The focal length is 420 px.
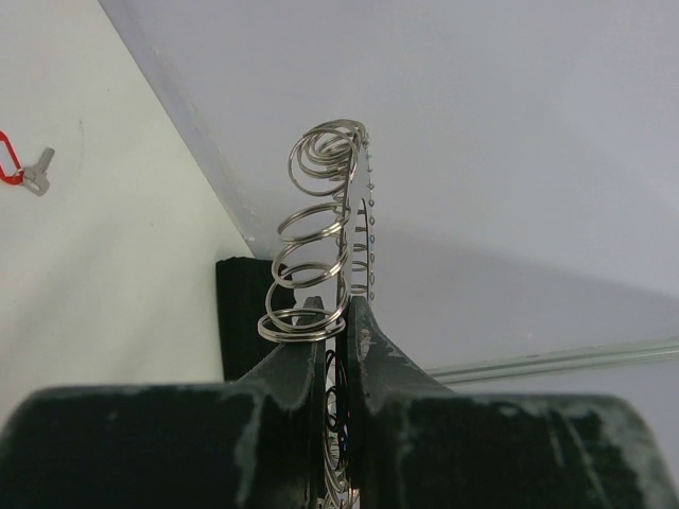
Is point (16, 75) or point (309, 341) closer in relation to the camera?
point (309, 341)

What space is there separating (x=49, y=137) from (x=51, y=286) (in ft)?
0.48

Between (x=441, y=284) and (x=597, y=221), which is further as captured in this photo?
(x=441, y=284)

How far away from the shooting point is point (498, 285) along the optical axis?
0.75 metres

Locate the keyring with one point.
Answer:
[345, 223]

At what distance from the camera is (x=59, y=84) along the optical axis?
41.5 centimetres

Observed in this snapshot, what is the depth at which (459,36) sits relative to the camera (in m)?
0.50

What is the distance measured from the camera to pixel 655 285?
2.372ft

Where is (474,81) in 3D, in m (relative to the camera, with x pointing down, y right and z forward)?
(-0.224, 0.167, 0.534)

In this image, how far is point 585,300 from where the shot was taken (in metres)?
0.76

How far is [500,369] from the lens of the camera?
88.1cm

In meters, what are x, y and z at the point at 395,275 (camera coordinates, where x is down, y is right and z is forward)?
(0.039, 0.089, 0.756)

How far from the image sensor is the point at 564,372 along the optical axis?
0.85 m

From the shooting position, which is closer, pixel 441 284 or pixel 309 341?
pixel 309 341

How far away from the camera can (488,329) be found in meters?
0.83

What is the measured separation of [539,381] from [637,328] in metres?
0.21

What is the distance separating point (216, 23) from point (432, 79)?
0.28 m

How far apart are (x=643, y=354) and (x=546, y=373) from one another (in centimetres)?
18.5
